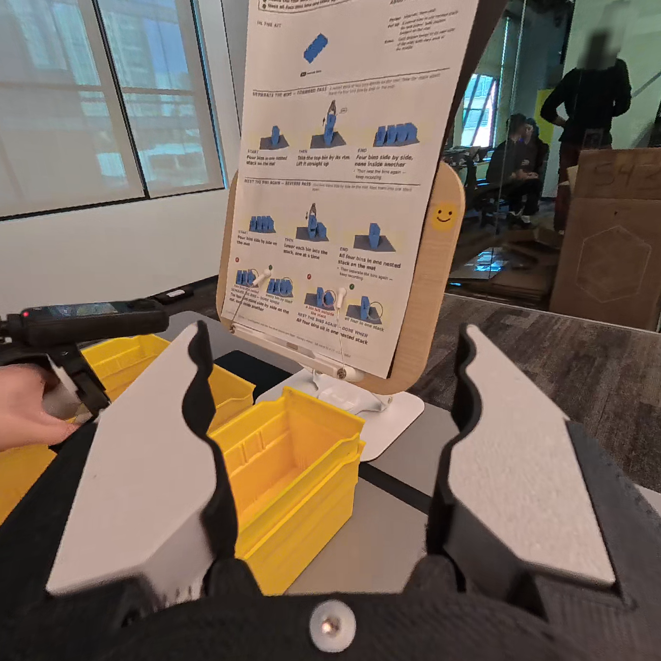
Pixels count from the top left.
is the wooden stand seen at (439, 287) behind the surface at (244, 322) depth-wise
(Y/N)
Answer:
N
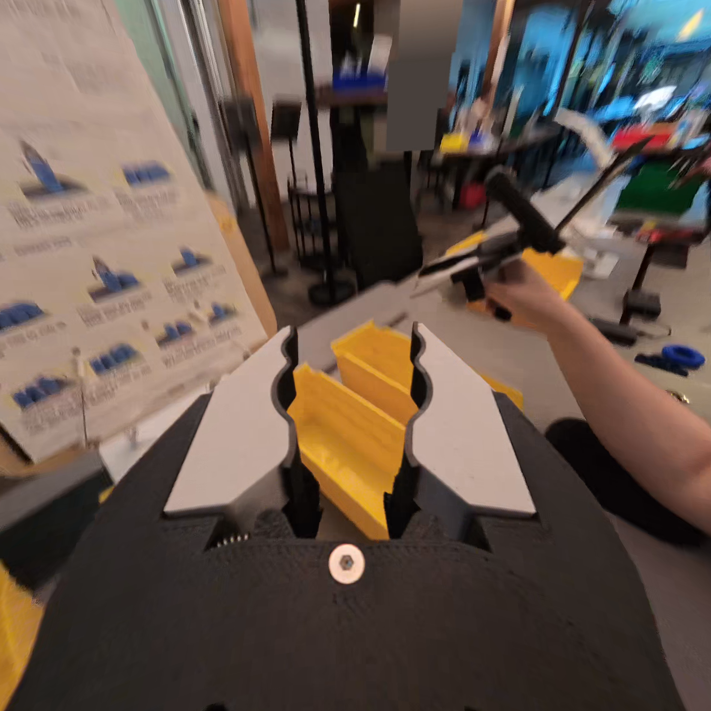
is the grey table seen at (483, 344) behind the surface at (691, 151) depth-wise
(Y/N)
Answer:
N
